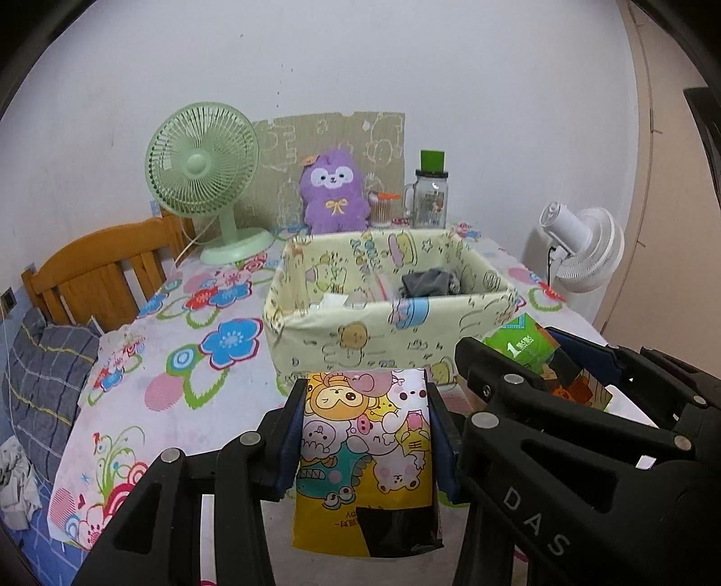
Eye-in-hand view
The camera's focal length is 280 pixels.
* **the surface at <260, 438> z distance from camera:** 7.0 cm
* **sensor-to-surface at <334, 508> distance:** 7.1 cm
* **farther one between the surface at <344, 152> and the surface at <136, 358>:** the surface at <344, 152>
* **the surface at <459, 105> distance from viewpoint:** 53.0 cm
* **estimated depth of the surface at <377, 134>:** 56.4 cm
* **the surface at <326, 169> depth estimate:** 53.5 cm
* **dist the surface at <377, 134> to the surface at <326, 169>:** 16.8 cm
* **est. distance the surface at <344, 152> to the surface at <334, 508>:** 66.2 cm
